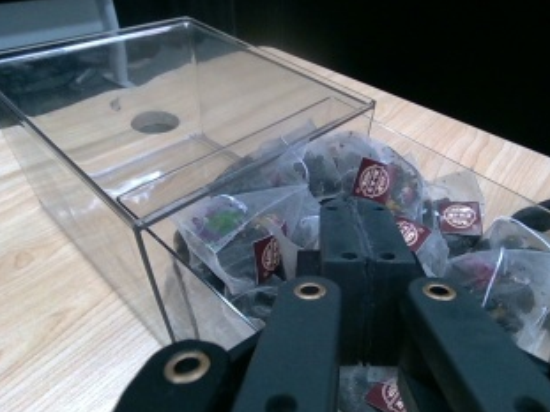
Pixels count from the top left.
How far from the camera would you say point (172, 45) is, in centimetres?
Somewhere near 32 cm.

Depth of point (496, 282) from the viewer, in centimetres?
Around 14 cm.

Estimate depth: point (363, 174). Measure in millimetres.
Depth: 190 mm.

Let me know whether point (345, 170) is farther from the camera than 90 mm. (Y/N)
Y

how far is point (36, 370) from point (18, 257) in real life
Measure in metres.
I get 0.09 m.

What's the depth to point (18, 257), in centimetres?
Its depth is about 27 cm.

